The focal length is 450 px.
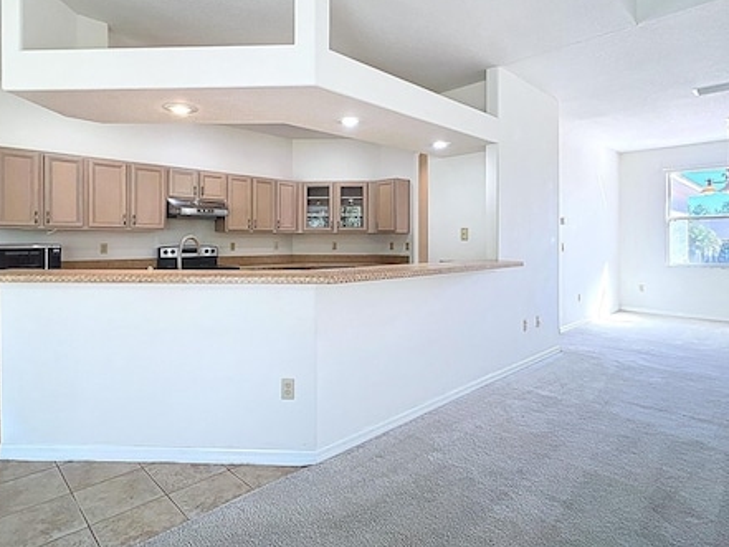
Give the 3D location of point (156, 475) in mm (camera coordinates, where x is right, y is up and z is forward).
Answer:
(-1113, -1058, 2378)

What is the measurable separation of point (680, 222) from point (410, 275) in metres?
6.74

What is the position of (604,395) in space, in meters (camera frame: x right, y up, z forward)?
(1.89, -0.95, 3.82)

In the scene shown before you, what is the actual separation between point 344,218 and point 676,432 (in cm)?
412

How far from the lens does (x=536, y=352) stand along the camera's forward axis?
475cm

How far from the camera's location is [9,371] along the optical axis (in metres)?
2.45

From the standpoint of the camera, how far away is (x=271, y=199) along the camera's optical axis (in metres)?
5.79

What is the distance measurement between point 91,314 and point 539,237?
161 inches

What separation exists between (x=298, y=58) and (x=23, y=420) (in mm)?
2555

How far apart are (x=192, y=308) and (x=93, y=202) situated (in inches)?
102

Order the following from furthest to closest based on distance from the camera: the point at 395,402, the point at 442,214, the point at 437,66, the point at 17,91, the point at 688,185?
the point at 688,185 > the point at 442,214 > the point at 437,66 > the point at 395,402 > the point at 17,91

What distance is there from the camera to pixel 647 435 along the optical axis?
3063mm

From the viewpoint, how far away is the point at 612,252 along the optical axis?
805 centimetres

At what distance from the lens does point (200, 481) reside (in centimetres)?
234

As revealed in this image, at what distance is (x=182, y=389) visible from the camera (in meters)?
2.52

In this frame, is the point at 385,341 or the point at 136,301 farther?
the point at 385,341

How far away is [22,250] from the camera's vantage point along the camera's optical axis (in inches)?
149

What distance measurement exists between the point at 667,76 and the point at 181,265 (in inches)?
209

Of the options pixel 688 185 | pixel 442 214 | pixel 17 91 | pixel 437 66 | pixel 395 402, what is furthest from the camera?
pixel 688 185

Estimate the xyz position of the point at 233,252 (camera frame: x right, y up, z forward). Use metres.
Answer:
(-1.75, 0.30, 5.81)

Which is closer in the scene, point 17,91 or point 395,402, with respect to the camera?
point 17,91

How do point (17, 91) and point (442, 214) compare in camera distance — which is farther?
point (442, 214)

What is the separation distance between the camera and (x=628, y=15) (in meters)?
3.12
